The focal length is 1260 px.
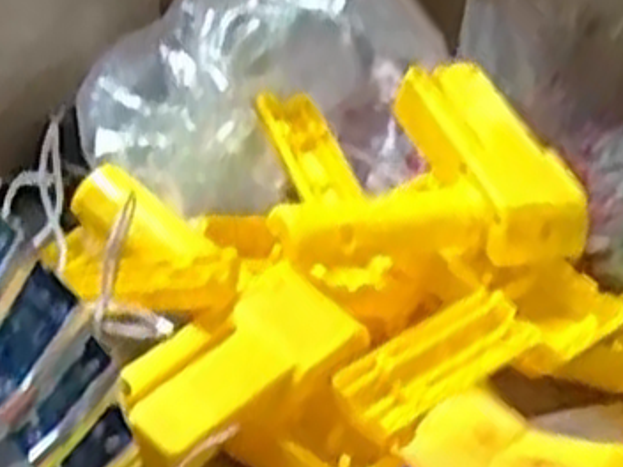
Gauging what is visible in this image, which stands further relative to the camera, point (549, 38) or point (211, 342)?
point (549, 38)

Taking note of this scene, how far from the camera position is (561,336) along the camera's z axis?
567 millimetres

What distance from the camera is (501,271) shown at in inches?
23.70

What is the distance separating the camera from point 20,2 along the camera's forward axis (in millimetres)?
697

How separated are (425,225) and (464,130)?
0.059 meters

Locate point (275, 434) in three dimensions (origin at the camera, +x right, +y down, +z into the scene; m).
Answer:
(-0.015, 0.080, 0.504)

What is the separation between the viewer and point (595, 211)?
0.615m

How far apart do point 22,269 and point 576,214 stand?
29.3 cm

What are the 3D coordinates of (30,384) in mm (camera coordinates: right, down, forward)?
(-87, 47, 385)

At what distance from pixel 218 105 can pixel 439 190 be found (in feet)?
0.367

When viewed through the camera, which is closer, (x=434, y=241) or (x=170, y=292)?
(x=170, y=292)

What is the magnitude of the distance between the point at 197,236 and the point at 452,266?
0.117 metres

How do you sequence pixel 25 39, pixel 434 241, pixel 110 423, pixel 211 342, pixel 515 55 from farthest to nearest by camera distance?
pixel 25 39, pixel 515 55, pixel 434 241, pixel 211 342, pixel 110 423

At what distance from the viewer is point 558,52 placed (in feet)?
2.115

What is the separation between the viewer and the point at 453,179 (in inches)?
23.47

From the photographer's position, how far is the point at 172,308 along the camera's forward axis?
1.695 ft

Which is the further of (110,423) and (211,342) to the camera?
(211,342)

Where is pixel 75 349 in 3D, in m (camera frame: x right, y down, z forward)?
(-0.076, 0.037, 0.400)

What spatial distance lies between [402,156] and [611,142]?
0.115 metres

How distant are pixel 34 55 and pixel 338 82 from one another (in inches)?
7.05

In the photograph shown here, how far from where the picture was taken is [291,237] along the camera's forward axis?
21.50 inches

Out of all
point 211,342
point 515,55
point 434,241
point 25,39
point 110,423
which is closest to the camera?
point 110,423

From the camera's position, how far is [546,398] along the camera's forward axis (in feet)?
1.924
